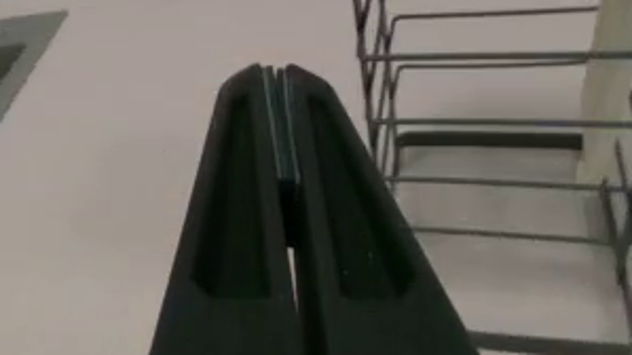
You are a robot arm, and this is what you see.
- How much greater is the camera distance to the surface at 161,43 than to the surface at 60,334? Use inches. Tell me briefly.
- Close to 9.0 in.
- Find the depth of the surface at 529,39. Use inches. Tell me briefly.
- Depth: 20.8 in.
- I need the depth offset of the surface at 13,208 relative to the surface at 468,258, please. Use inches. Answer in a sentence.
- That's about 3.1 in.
- Give the depth of the surface at 514,279 relative to the camera. Use inches. Tell me briefly.
- Close to 14.3 in.
